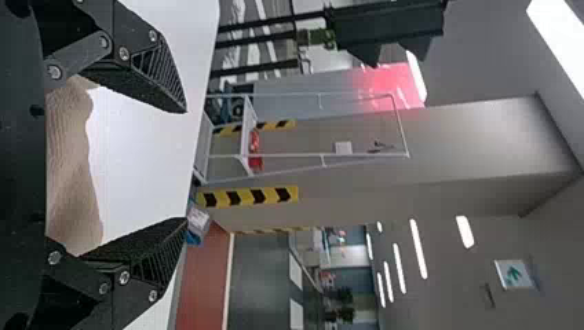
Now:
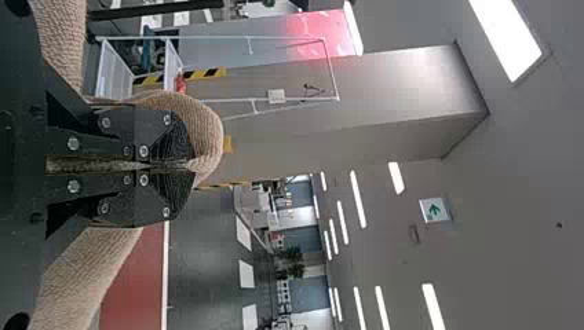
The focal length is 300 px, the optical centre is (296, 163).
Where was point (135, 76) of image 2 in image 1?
[214, 126]
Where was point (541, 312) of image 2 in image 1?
out of view
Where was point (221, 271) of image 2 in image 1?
[274, 311]
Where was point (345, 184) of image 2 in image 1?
[403, 228]
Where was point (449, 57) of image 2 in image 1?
[531, 110]
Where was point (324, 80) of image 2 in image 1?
[392, 135]
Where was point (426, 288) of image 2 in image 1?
out of view
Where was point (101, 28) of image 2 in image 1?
hidden
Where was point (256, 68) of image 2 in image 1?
[325, 120]
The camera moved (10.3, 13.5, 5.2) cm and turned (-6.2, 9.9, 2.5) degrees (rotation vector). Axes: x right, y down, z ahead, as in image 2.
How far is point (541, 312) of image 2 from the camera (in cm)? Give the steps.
Same point in image 1: out of view, so can't triangulate
Estimated depth ≈ 195.5 cm
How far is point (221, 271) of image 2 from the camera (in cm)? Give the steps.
Same point in image 1: (274, 311)
Lens distortion: small
With the camera's turn undone = (274, 311) rotated by (6.2, -9.9, -2.5) degrees = (229, 278)
Shift in x = 229 − 221 = 8 px, too small to triangulate
Estimated depth ≈ 469.4 cm
